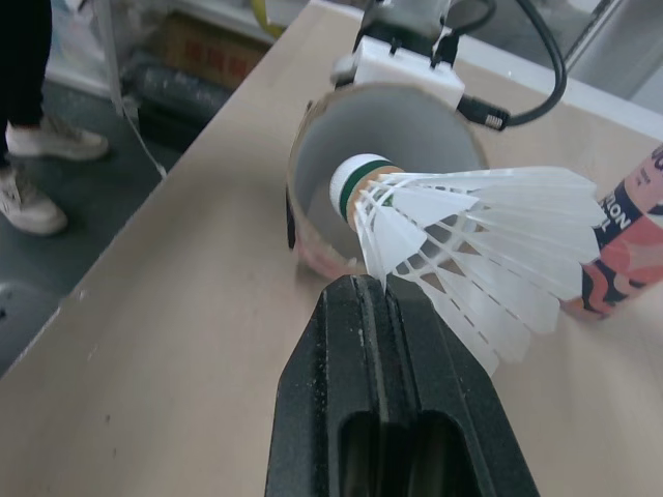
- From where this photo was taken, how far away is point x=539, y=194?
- 11.4 cm.
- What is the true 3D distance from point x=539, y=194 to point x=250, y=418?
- 16.4 cm.
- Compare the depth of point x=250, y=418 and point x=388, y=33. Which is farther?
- Point x=388, y=33.
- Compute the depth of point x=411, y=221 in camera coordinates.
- 10.8 cm.
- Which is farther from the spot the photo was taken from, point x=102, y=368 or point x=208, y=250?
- Point x=208, y=250.
